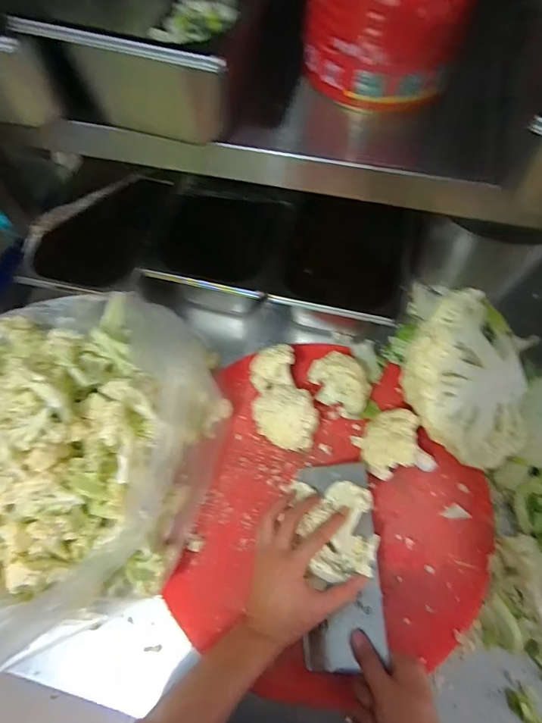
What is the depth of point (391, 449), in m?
0.47
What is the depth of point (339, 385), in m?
0.53
